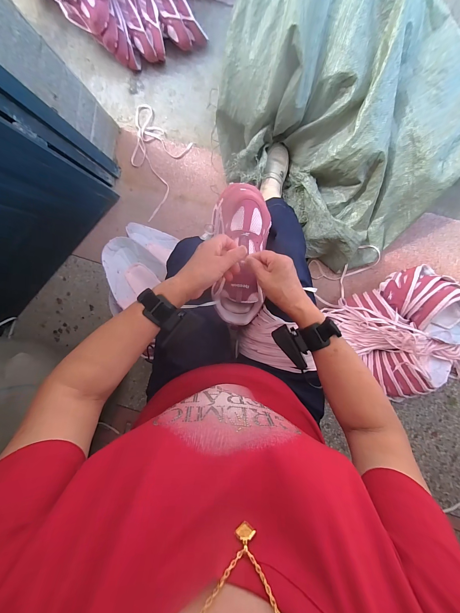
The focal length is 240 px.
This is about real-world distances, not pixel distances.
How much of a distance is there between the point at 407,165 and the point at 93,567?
1.028 meters

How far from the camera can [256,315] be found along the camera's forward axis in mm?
507

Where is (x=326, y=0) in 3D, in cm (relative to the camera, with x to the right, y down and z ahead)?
(23.3, -74.3, 59.2)

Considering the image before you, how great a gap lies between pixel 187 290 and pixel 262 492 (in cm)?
23.9

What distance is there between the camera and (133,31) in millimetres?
864

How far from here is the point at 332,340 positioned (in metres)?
0.335

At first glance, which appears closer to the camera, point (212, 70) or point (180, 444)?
point (180, 444)

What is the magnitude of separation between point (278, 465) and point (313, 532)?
46 millimetres

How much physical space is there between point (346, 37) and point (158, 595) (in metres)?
1.014

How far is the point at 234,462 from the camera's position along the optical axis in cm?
20.6

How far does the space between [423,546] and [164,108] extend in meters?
1.260

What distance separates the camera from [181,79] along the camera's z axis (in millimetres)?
926

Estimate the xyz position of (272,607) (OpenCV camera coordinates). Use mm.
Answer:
(26, 181, 147)

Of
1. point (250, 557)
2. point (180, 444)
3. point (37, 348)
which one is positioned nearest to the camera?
point (250, 557)

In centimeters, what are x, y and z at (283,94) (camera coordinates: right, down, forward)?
(14.2, -55.9, 64.3)

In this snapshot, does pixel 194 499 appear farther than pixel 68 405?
No

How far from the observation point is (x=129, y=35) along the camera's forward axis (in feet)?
2.850

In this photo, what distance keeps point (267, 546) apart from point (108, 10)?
1.393 metres

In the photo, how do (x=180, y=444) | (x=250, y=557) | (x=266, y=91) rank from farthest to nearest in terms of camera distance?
(x=266, y=91), (x=180, y=444), (x=250, y=557)

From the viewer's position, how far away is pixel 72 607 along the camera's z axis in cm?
13.4

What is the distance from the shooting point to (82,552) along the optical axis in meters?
0.150

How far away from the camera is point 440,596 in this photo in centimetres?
16.2

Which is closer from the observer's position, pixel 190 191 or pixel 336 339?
pixel 336 339
